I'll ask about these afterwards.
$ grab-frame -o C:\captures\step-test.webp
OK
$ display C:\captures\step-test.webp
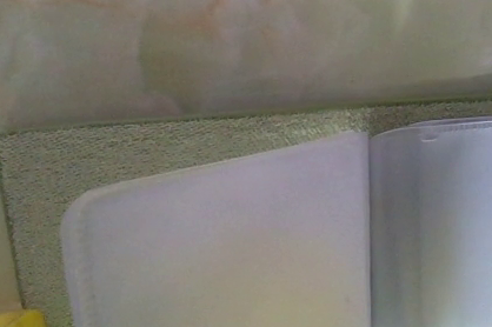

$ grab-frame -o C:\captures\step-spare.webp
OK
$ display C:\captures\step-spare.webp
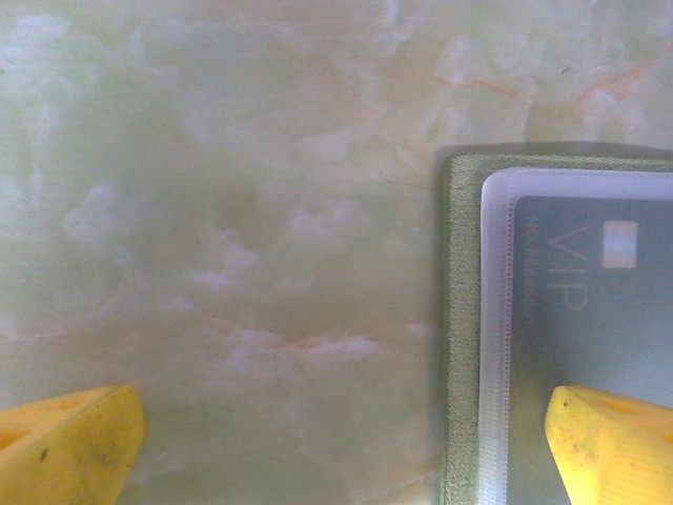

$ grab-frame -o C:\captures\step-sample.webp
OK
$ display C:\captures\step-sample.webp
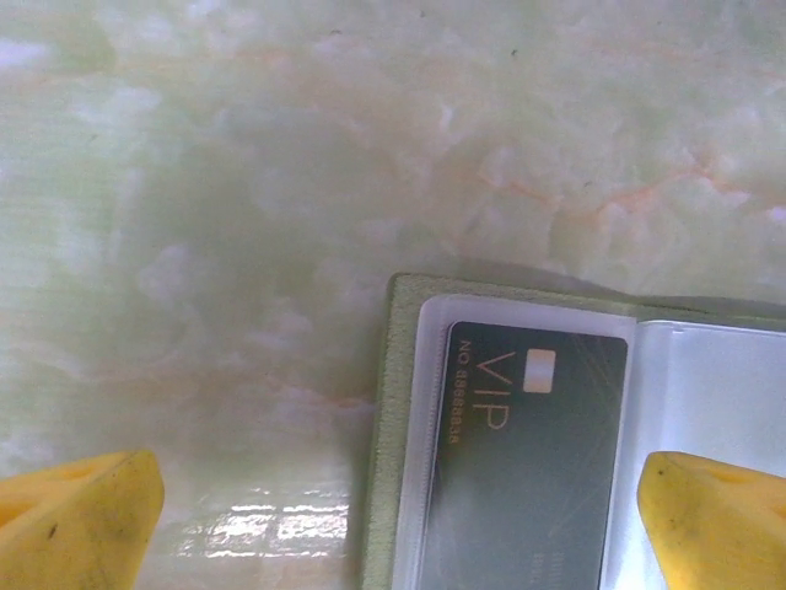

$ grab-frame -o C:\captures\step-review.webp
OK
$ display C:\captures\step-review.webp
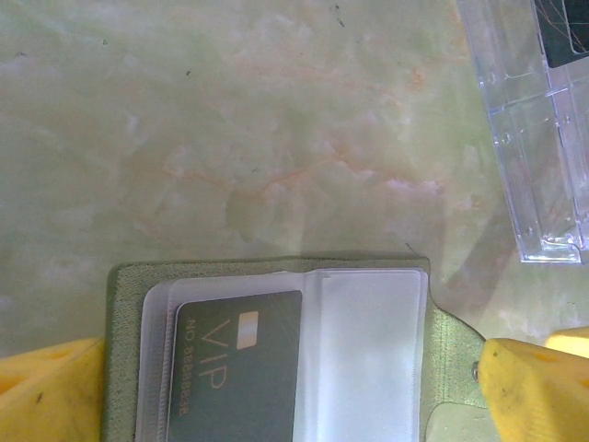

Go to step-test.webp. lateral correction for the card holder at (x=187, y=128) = Left.
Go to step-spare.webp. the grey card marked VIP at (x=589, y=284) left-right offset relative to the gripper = Right 5.9 centimeters.
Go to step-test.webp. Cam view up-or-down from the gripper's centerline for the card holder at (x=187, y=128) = Up.
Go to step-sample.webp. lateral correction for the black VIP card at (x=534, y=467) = Right.
